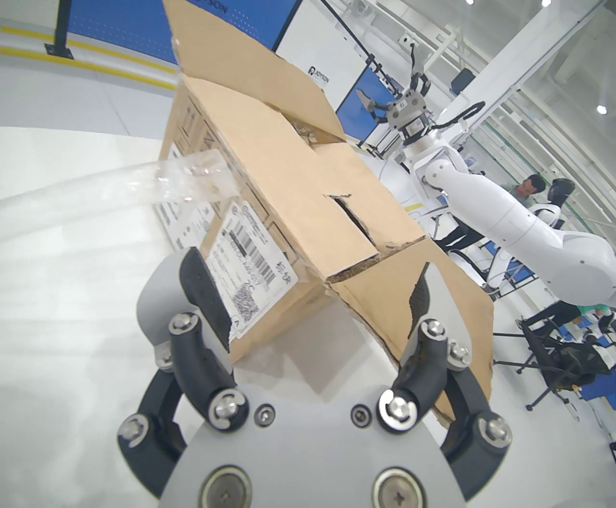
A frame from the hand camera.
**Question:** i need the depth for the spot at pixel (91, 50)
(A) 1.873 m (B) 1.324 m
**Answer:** (B) 1.324 m

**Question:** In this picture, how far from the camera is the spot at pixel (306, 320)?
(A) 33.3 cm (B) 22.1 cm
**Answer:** (A) 33.3 cm

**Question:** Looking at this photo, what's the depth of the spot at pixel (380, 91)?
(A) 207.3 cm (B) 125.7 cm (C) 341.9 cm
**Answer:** (C) 341.9 cm

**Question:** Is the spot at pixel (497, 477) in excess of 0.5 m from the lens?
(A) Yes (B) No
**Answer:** (A) Yes

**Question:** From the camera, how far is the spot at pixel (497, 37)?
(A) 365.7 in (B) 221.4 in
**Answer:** (B) 221.4 in

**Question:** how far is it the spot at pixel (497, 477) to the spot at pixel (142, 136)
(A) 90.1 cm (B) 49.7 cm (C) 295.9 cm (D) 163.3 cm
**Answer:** (C) 295.9 cm

